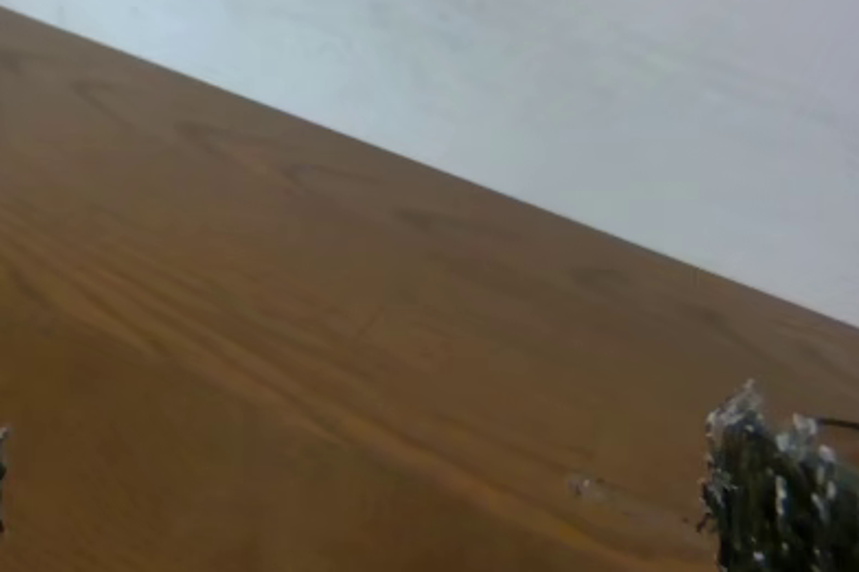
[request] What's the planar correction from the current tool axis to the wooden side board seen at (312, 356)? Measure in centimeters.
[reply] You'd move 2 cm to the left and 14 cm down.
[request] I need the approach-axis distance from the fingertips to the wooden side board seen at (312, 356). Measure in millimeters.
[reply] Approx. 250 mm.
